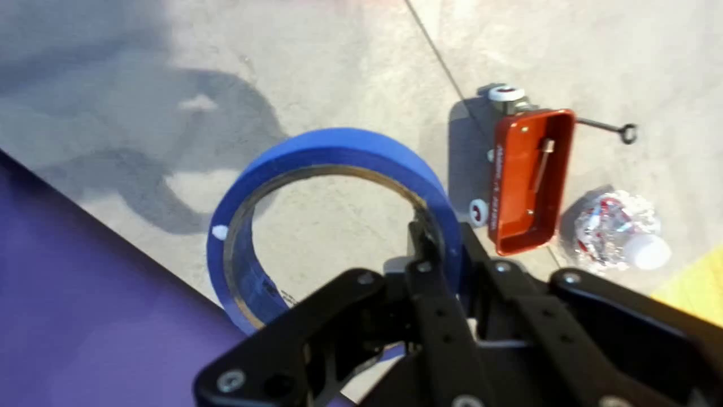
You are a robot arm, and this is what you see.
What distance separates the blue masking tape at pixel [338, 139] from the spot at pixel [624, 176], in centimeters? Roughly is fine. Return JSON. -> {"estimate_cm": 30}
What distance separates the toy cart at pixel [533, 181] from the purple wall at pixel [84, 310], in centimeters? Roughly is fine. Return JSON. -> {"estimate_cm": 31}
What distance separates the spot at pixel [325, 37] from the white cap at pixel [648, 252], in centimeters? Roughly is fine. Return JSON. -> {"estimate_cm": 28}
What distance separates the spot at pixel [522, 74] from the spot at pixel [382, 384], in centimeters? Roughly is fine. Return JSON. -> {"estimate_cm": 25}
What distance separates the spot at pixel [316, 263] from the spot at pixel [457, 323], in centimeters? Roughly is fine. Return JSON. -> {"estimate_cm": 22}
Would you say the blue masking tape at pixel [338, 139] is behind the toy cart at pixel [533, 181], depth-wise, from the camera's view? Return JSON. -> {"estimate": false}
